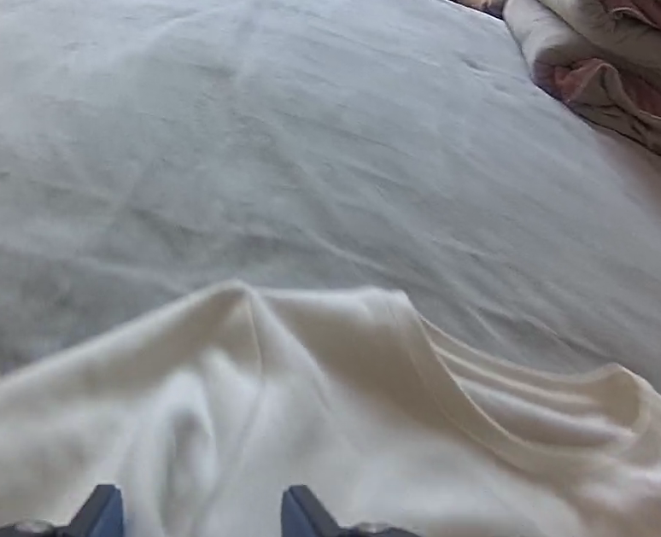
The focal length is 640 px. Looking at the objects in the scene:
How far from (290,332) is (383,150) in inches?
9.98

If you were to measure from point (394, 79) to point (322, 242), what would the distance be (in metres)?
0.352

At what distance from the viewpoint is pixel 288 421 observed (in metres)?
0.218

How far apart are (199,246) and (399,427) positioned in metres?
0.132

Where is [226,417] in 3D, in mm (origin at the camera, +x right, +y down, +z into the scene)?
(-35, 51, 211)

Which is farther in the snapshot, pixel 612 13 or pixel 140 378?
pixel 612 13

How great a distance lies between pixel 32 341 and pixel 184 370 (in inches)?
2.41

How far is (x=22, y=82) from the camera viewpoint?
39.6cm

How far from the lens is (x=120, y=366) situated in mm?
215

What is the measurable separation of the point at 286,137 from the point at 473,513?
291mm

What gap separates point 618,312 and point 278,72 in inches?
13.32

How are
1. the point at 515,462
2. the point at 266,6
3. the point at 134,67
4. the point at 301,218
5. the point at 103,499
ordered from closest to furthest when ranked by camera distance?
the point at 103,499, the point at 515,462, the point at 301,218, the point at 134,67, the point at 266,6

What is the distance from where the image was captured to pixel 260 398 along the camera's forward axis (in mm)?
223

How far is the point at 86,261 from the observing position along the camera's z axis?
0.896 ft

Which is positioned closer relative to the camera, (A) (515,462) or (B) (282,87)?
(A) (515,462)

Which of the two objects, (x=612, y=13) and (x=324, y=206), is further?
(x=612, y=13)

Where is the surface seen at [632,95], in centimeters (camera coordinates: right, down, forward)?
(44.4, -25.6, 83.0)

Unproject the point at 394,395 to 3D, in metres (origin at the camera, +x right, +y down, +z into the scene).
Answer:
(0.027, 0.051, 0.259)

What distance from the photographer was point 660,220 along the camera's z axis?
612 mm

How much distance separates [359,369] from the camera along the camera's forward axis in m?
0.261

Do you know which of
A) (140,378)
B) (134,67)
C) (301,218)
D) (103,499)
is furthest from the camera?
(134,67)

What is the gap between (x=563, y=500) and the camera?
0.259 meters

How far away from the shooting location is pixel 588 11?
2.557 ft
